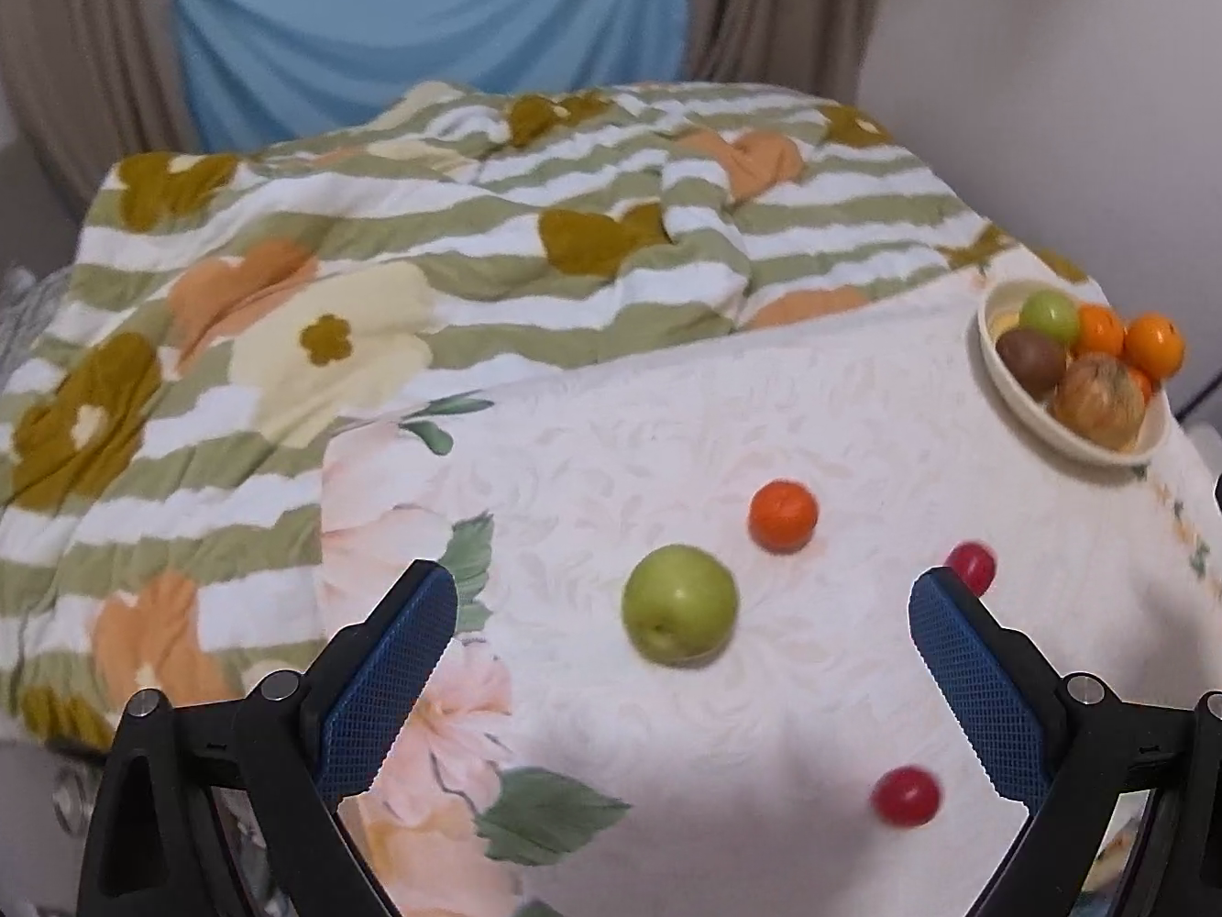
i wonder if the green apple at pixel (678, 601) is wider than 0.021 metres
yes
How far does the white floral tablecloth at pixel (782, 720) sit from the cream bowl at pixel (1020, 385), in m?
0.283 metres
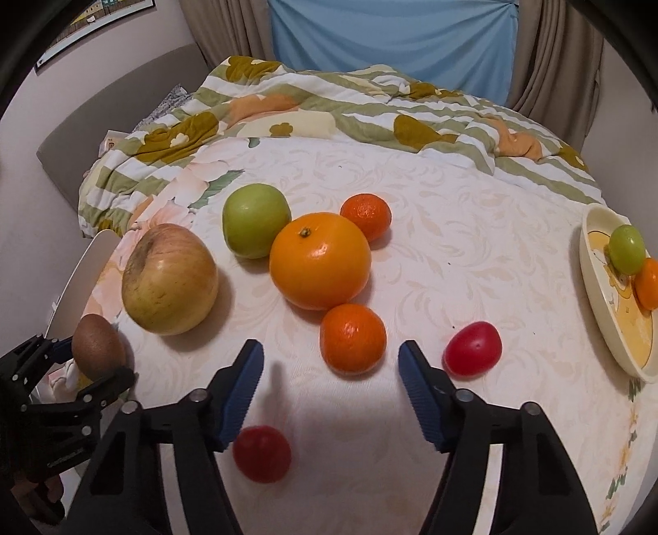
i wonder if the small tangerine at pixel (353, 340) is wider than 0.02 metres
yes
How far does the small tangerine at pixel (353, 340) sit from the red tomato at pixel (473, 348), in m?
0.065 metres
